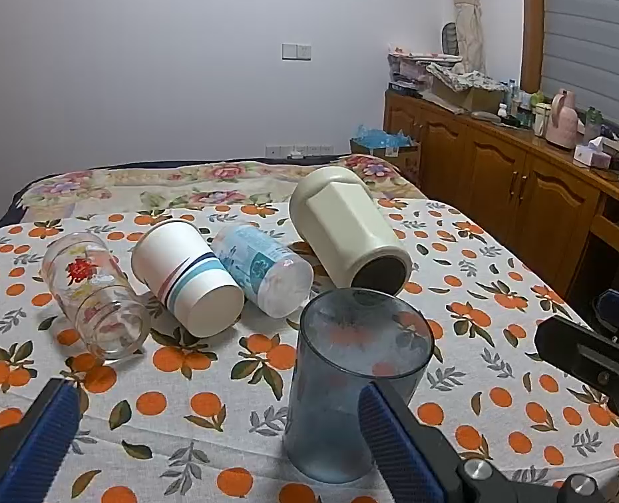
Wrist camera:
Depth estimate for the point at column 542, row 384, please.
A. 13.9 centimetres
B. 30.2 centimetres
B. 30.2 centimetres
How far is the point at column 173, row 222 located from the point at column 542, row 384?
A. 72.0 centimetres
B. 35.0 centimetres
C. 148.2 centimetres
B. 35.0 centimetres
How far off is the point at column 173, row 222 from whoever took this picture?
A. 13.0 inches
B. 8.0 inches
A. 13.0 inches
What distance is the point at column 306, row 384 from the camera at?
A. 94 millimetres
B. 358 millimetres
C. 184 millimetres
C. 184 millimetres
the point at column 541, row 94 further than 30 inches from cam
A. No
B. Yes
B. Yes
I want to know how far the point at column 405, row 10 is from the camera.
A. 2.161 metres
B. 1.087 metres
A. 2.161 metres
